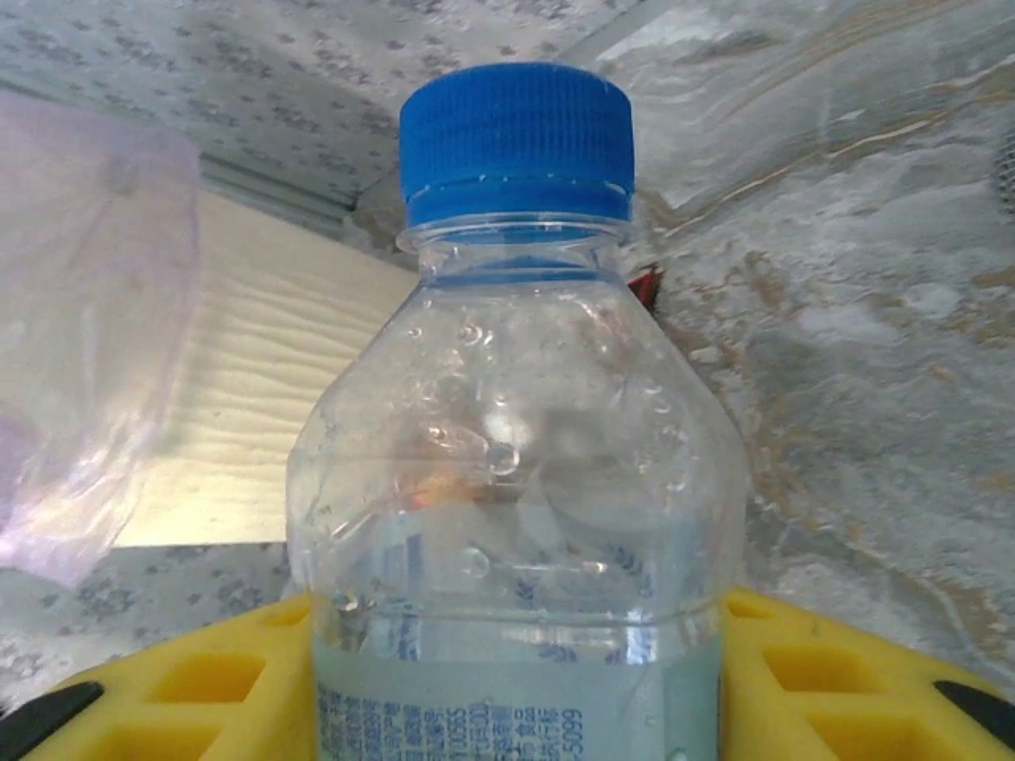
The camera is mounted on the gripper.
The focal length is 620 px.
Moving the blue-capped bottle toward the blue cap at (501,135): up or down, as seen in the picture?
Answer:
up
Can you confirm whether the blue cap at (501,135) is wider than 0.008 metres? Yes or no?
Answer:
yes
